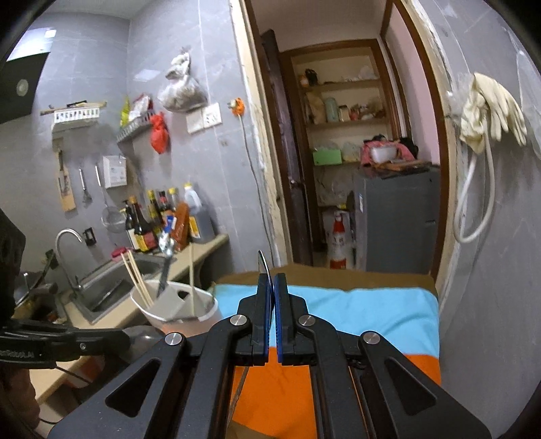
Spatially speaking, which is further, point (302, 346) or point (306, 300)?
point (306, 300)

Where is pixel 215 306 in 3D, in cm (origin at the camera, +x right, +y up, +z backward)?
(-7.0, -10.7, -25.3)

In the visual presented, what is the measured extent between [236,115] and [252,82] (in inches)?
5.75

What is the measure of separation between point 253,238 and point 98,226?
30.21 inches

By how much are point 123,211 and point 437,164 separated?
69.17 inches

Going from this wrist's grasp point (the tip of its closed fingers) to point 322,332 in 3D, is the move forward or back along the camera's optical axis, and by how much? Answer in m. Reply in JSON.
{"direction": "back", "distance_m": 0.060}

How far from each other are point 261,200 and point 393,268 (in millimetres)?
872

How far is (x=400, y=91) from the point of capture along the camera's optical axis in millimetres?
1189

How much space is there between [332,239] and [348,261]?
24.5 centimetres

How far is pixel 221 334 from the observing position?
0.07 metres

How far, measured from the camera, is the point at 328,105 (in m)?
1.65

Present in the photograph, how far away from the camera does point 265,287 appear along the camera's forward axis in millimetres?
101

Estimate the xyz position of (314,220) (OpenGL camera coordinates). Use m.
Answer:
(0.449, 0.044, -2.010)

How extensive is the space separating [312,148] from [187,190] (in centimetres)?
144.0

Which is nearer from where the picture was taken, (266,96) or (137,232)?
(266,96)

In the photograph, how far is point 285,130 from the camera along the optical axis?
1.32 m

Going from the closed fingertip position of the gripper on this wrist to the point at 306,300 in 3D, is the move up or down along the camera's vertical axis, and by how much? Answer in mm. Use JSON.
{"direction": "down", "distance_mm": 112}

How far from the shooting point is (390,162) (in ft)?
3.47

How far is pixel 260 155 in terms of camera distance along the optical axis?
725 mm

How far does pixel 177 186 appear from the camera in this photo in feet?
2.97

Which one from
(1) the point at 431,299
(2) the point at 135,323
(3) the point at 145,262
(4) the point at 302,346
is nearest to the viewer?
(4) the point at 302,346

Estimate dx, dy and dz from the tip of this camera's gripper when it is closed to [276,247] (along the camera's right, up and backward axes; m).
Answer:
(0.031, -0.056, -0.714)

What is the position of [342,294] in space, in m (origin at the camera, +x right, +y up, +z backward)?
(0.146, -0.138, -0.378)

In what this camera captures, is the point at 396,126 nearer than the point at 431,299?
No

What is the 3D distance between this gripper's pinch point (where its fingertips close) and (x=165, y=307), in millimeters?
242

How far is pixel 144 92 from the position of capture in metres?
0.78

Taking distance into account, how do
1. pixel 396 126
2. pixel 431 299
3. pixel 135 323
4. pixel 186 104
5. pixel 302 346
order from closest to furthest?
pixel 302 346
pixel 431 299
pixel 135 323
pixel 186 104
pixel 396 126
